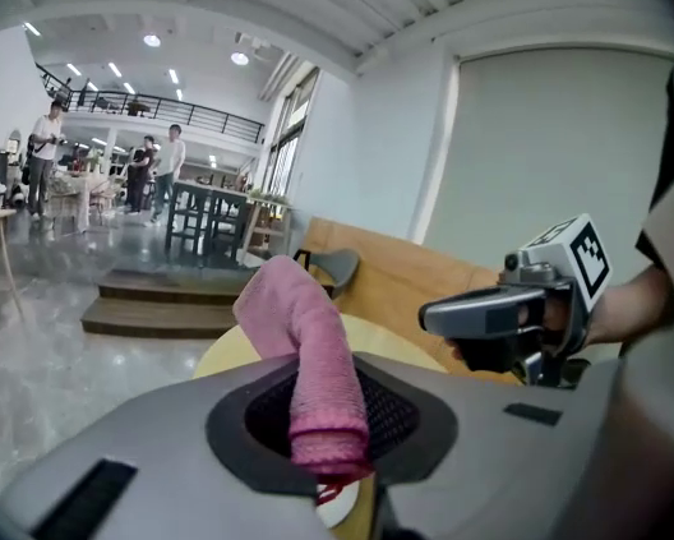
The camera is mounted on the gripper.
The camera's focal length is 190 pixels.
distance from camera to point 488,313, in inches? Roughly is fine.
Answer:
5 in
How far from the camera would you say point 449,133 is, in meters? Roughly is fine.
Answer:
1.07 m
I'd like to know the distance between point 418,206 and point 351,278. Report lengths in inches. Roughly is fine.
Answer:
28 in
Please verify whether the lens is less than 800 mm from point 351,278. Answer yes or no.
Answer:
no
